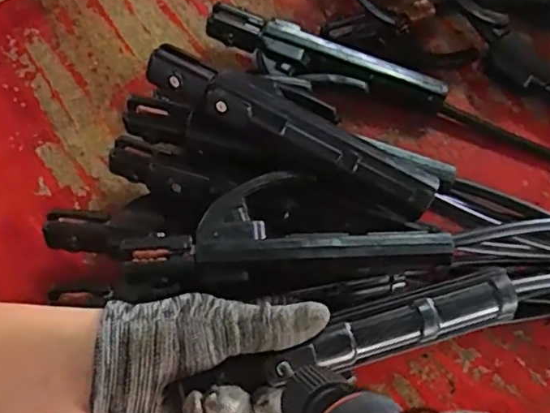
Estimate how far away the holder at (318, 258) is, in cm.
35.9
